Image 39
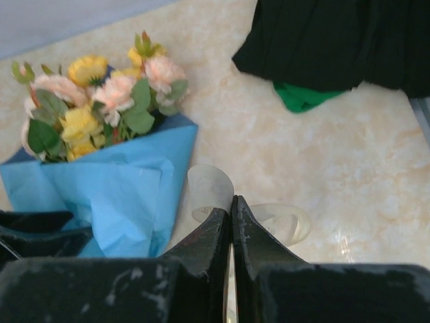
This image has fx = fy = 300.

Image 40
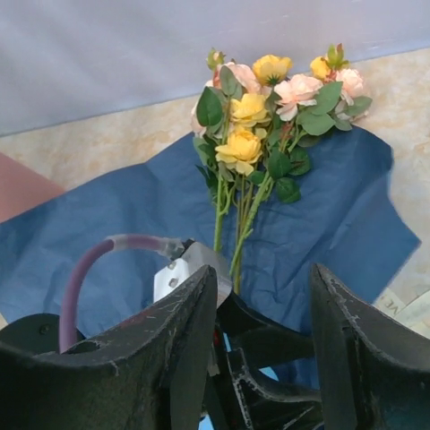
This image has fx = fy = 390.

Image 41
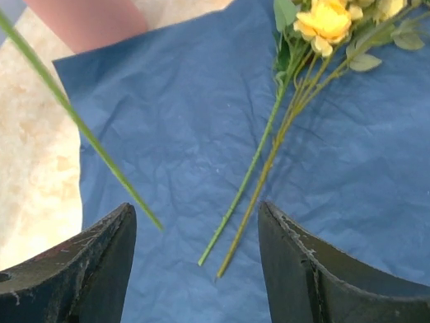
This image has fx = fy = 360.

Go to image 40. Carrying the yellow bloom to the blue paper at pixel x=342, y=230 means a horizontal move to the right in the frame.
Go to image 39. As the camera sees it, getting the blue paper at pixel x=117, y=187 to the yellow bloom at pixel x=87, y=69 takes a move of 6 centimeters to the left, 16 centimeters up and 3 centimeters forward.
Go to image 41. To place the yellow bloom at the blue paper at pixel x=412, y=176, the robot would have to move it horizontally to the right in the image.
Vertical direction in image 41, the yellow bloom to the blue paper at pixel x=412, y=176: down.
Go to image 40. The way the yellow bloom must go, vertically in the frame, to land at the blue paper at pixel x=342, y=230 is down.
